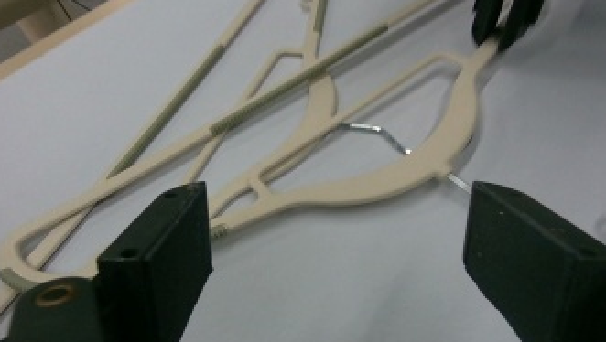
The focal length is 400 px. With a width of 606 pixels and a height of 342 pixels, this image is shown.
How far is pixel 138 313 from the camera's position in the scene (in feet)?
0.225

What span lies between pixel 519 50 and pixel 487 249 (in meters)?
0.228

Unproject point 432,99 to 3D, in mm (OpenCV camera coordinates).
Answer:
(81, -45, 248)

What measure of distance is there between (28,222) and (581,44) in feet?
1.209

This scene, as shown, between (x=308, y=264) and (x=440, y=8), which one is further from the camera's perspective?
(x=440, y=8)

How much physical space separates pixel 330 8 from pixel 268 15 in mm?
56

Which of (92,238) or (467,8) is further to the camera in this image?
(467,8)

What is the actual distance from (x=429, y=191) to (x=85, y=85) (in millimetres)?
294

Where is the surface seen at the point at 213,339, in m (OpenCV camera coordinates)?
(-0.039, 0.073, 0.169)

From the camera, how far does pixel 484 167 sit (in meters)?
0.207

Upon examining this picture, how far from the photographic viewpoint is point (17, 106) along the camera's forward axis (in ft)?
1.085

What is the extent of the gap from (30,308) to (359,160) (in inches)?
7.15

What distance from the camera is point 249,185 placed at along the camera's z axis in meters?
0.223

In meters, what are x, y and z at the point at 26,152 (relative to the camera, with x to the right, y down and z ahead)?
(-0.199, -0.013, 0.285)

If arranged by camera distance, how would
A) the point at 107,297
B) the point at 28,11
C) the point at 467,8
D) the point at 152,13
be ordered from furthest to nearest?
1. the point at 28,11
2. the point at 152,13
3. the point at 467,8
4. the point at 107,297

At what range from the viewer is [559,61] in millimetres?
254

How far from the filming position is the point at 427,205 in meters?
0.197

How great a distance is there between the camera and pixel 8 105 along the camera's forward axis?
335mm

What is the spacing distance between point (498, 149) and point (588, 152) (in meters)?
0.043

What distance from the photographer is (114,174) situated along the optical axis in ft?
0.823

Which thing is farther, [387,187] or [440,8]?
[440,8]

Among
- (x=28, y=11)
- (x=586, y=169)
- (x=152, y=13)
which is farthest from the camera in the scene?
(x=28, y=11)

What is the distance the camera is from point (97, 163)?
262 mm
